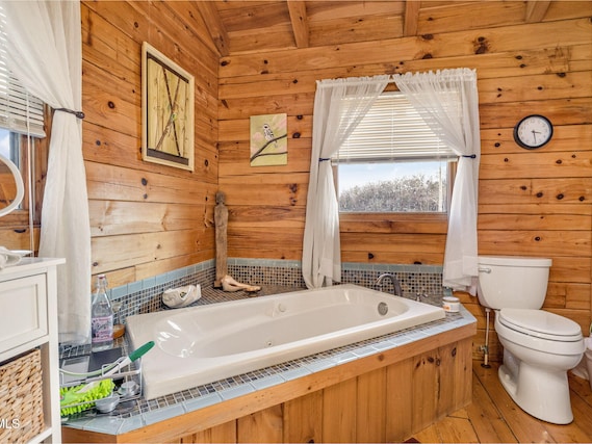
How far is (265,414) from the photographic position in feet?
3.42

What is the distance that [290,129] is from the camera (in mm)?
2389

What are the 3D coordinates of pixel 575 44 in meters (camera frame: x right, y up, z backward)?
(1.94, 1.24, -2.00)

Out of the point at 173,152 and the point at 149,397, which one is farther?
the point at 173,152

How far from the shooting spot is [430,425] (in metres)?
1.48

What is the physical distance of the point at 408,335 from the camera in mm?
1441

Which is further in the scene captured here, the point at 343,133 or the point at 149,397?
the point at 343,133

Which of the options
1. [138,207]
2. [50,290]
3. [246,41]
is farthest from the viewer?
[246,41]

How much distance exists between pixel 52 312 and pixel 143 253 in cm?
94

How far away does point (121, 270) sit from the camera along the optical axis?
154 centimetres

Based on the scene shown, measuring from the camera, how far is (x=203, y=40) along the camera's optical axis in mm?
2226

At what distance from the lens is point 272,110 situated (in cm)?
242

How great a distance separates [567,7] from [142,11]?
2784 mm

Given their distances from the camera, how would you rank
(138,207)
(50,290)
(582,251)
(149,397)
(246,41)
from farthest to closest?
(246,41) > (582,251) > (138,207) > (149,397) > (50,290)

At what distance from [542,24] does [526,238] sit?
152 cm

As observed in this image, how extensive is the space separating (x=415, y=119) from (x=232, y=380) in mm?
2132

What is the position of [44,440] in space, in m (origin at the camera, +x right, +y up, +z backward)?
(-0.66, -0.57, -0.76)

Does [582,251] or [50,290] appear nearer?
[50,290]

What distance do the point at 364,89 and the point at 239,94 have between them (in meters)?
1.04

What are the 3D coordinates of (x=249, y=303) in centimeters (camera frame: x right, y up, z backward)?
(-30, -52, -187)

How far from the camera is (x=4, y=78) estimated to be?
3.44ft

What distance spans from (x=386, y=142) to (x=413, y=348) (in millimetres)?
1519

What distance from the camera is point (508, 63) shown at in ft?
6.84
